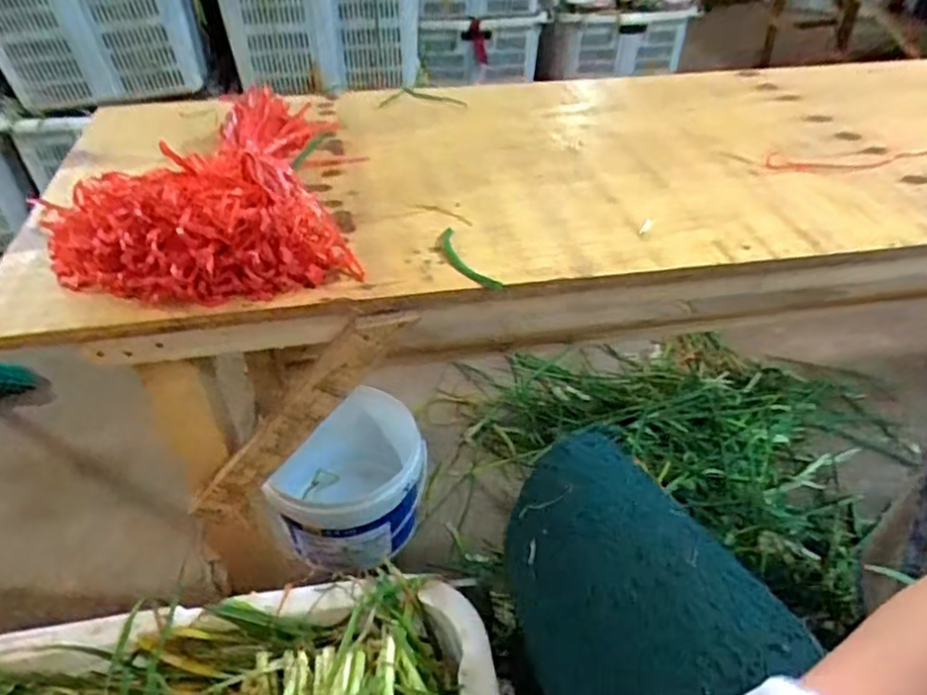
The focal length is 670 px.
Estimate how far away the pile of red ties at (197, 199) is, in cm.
58.6
